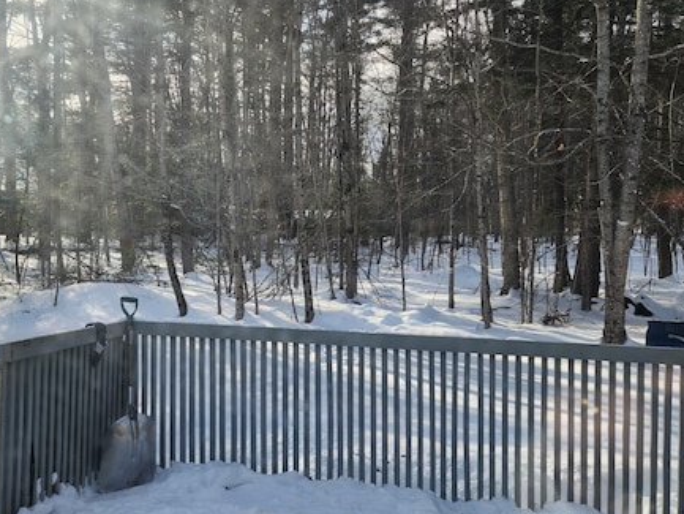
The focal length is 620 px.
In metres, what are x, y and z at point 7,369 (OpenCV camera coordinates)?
(-1.79, 0.60, 3.21)

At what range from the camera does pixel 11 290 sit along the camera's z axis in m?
16.7

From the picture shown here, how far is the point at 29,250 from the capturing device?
21761 mm

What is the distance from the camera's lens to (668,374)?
3616 mm

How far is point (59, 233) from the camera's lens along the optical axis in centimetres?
1662

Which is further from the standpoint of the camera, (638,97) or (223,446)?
(638,97)

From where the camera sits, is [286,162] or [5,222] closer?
[286,162]

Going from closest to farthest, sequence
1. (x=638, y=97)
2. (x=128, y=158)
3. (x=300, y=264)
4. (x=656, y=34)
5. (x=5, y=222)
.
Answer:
1. (x=638, y=97)
2. (x=656, y=34)
3. (x=300, y=264)
4. (x=128, y=158)
5. (x=5, y=222)

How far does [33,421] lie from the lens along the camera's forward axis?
340 cm

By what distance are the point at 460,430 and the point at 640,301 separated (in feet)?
31.0

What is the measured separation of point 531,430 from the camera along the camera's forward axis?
3.77 metres

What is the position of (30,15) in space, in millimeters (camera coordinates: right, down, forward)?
(-10483, -8150, 20097)

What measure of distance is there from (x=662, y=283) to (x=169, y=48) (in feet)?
49.4

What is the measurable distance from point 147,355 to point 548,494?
2.75 m

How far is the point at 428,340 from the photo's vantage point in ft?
13.0

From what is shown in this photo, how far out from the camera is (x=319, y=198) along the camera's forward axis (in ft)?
45.5

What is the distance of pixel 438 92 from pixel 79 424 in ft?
30.0

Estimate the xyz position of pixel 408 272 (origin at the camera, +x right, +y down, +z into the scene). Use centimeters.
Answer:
(243, 59, 2364)

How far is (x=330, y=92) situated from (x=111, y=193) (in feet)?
22.1

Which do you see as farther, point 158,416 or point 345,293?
point 345,293

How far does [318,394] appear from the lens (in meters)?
4.19

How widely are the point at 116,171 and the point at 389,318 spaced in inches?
394

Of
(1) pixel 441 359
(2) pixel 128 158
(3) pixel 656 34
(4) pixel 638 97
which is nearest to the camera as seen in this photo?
(1) pixel 441 359
